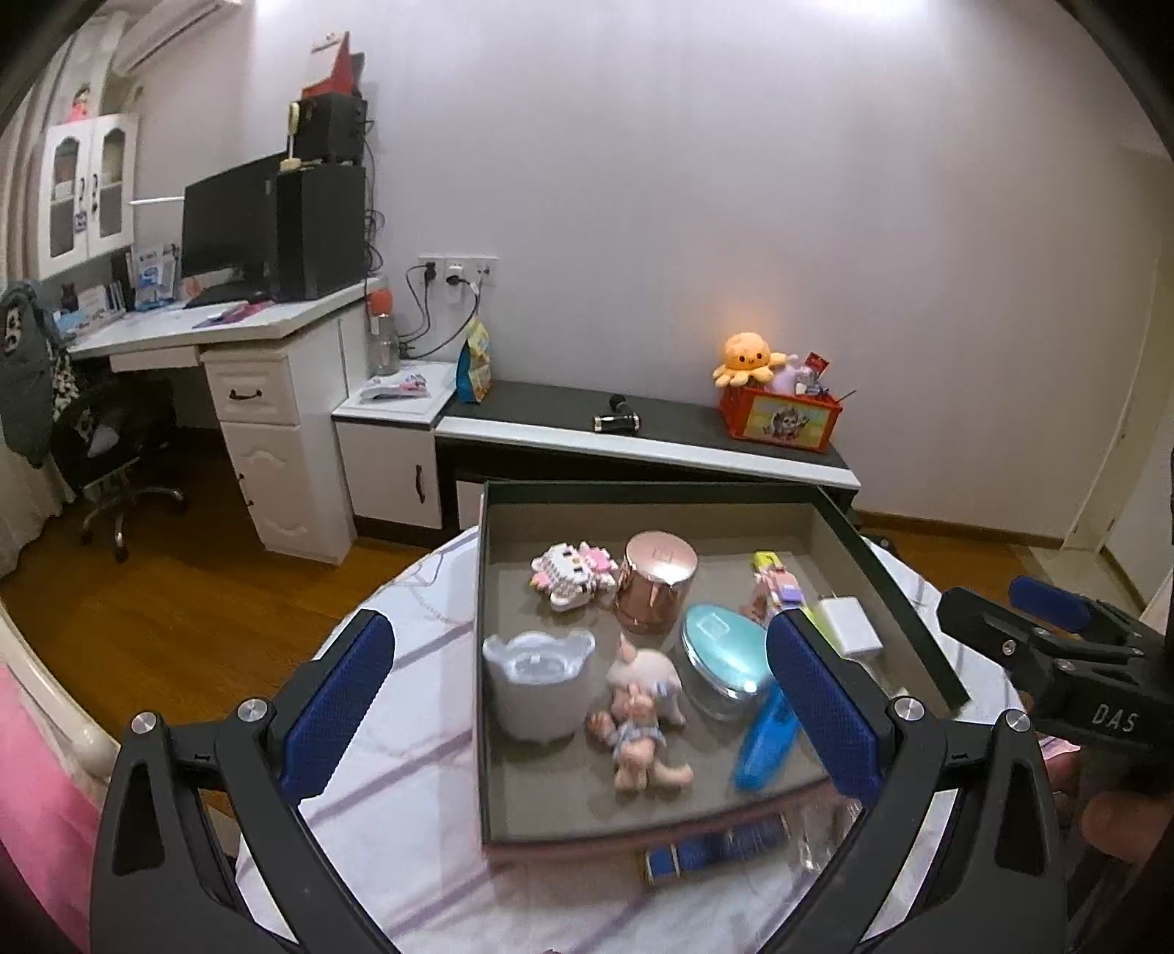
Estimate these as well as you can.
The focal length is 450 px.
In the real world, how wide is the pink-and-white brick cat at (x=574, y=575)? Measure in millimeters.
Something like 55 millimeters.
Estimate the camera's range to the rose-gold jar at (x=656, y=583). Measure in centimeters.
It's 25.5 centimeters away.
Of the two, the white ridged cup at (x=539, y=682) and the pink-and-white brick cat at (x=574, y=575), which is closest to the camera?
That's the white ridged cup.
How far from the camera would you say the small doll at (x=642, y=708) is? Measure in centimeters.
Around 19.7 centimeters.
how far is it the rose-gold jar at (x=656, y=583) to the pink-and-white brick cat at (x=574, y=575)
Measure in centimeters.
I'd say 5.6 centimeters.
